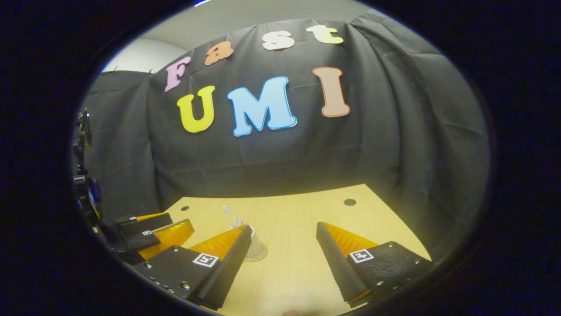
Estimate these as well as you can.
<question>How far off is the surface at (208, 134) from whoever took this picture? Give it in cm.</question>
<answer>77.6 cm</answer>
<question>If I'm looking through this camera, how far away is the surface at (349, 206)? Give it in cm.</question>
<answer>50.9 cm</answer>
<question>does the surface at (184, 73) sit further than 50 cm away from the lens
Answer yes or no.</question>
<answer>yes</answer>
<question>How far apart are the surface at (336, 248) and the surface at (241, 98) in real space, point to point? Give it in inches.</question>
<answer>32.9 in</answer>
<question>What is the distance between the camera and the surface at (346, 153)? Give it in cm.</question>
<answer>72.1 cm</answer>
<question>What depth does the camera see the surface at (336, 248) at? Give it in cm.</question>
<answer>9.2 cm</answer>
